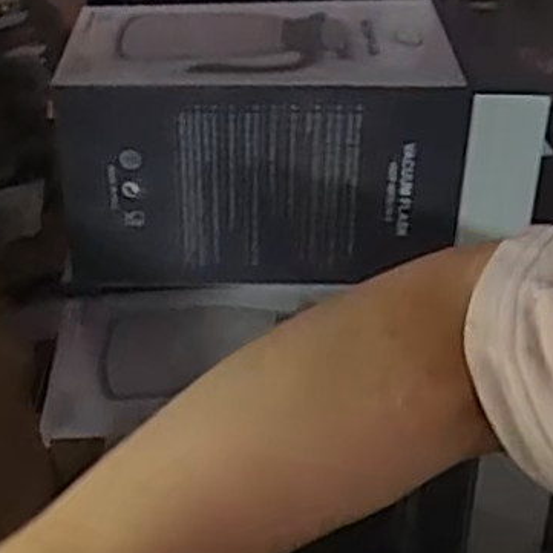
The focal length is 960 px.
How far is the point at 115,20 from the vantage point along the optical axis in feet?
2.244

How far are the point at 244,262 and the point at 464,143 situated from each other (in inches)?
6.60

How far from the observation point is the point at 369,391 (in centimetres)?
31.5

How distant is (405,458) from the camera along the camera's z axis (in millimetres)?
332

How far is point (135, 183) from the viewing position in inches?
24.60

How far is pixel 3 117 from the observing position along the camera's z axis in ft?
3.000

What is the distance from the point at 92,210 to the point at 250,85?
13.6 cm

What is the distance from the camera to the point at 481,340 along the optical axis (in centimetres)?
32.4

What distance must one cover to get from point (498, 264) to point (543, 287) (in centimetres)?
2.2

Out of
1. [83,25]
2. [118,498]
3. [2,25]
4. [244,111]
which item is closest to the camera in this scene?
[118,498]

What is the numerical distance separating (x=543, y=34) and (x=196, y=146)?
330 millimetres

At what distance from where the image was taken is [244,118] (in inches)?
23.80

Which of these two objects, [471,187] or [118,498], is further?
[471,187]

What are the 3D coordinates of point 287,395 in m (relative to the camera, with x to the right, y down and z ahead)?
(0.004, 0.039, 0.314)

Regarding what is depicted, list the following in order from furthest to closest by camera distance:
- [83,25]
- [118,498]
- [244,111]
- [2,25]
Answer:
[2,25] → [83,25] → [244,111] → [118,498]

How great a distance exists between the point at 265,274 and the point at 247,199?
0.056 metres

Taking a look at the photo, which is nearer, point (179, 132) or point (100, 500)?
point (100, 500)

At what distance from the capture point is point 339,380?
0.316 meters

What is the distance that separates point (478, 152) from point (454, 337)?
308 millimetres

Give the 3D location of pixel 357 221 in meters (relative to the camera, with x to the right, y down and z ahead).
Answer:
(0.055, -0.037, 0.644)

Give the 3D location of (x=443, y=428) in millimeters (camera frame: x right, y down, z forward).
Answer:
(58, 53, 334)

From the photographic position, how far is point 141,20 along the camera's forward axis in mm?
677

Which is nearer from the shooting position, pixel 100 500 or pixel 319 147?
pixel 100 500
